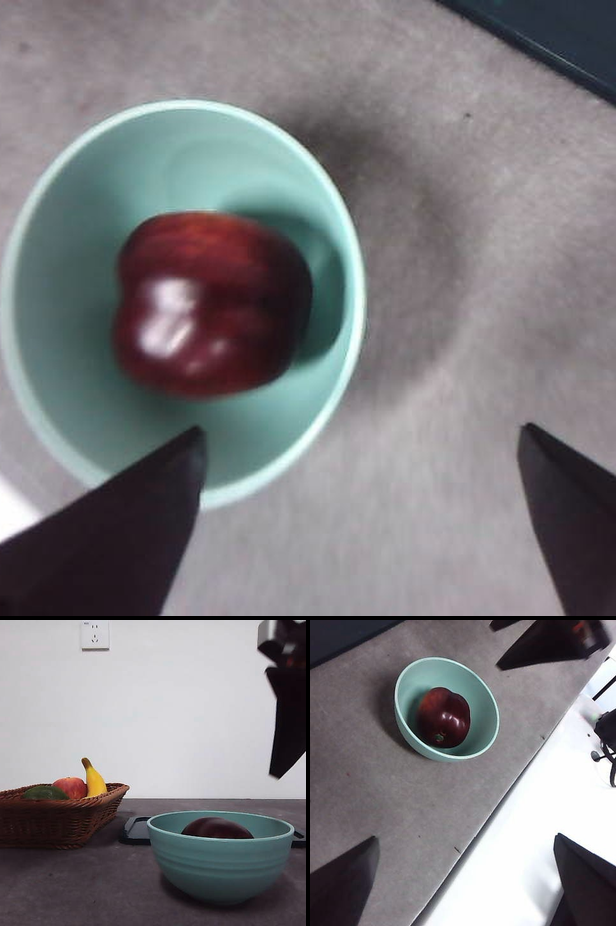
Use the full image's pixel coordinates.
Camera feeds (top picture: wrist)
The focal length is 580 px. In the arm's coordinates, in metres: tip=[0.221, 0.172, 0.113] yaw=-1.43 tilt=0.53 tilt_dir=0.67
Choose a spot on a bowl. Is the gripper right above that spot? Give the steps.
Bowl: pixel (82, 193)
Where the gripper would land: (432, 408)
Error right in the image ≈ -0.110 m
Error up in the image ≈ 0.072 m
Image right, in the arm's axes = (cos(yaw), sin(yaw)) = (cos(-1.43), sin(-1.43)) = (0.140, -0.990)
Image up, in the arm's axes = (-sin(yaw), cos(yaw)) = (0.990, 0.140)
Move = error right · image right + error up · image up = -0.110 · (0.140, -0.990) + 0.072 · (0.990, 0.140) = (0.056, 0.119) m
New position = tip + move = (0.221, 0.172) + (0.056, 0.119) = (0.277, 0.291) m
Length of the move = √(0.056² + 0.119²) = 0.132 m
Lined up (within 0.02 m)? 0.132 ≥ 0.02, so no
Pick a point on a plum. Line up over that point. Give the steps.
Plum: pixel (212, 305)
Where the gripper would land: (432, 408)
Error right in the image ≈ -0.057 m
Error up in the image ≈ 0.033 m
Image right, in the arm's axes = (cos(yaw), sin(yaw)) = (cos(-1.43), sin(-1.43)) = (0.140, -0.990)
Image up, in the arm's axes = (-sin(yaw), cos(yaw)) = (0.990, 0.140)
Move = error right · image right + error up · image up = -0.057 · (0.140, -0.990) + 0.033 · (0.990, 0.140) = (0.025, 0.061) m
New position = tip + move = (0.221, 0.172) + (0.025, 0.061) = (0.246, 0.233) m
Length of the move = √(0.025² + 0.061²) = 0.066 m
Already lined up (within 0.02 m)? 0.066 ≥ 0.02, so no
